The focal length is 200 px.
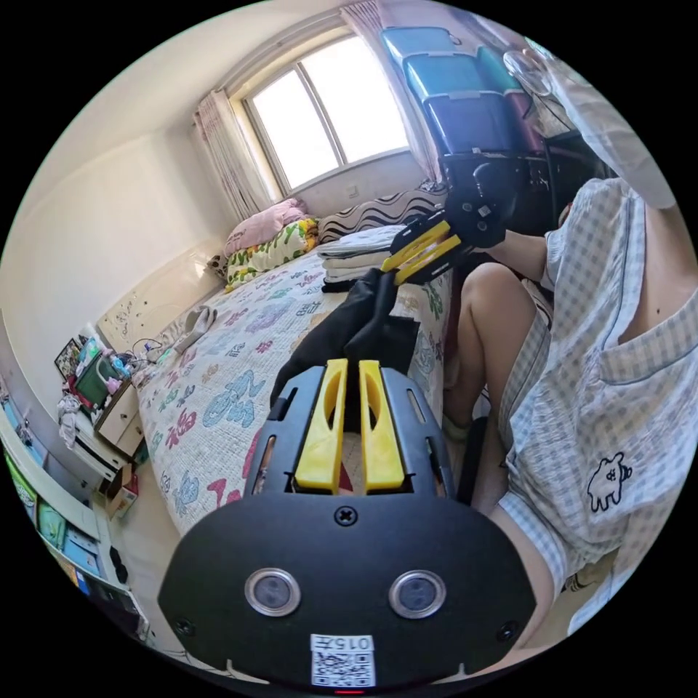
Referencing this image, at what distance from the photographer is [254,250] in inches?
58.22

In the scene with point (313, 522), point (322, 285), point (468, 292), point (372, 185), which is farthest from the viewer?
point (372, 185)

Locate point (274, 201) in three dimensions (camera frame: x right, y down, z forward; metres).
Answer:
(-0.795, -1.579, 1.646)

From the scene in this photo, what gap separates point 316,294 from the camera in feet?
1.998

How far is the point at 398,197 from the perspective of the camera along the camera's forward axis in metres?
1.071

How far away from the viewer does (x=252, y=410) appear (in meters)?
0.327

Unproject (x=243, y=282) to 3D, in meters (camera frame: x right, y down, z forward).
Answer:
(-0.852, -0.569, 1.407)

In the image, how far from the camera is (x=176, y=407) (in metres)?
0.436

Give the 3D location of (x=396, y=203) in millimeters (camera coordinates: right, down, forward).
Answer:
(290, -989, 1093)

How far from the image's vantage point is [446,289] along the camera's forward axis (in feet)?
2.004

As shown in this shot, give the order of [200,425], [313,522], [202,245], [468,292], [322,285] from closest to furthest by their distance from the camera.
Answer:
[313,522] < [200,425] < [468,292] < [322,285] < [202,245]

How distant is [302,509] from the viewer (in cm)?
4.7

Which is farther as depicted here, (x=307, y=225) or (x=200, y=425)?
(x=307, y=225)

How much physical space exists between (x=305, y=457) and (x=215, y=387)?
48.2cm

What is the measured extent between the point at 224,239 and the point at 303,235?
135.5 centimetres

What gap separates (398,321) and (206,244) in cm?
249.1

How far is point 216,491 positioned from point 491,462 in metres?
0.596

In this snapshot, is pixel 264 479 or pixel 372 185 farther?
pixel 372 185

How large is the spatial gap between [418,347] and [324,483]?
346 mm

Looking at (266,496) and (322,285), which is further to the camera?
(322,285)

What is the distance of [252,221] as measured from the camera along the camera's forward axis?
4.724 ft

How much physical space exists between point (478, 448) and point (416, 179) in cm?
168.3

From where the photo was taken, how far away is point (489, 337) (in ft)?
1.277
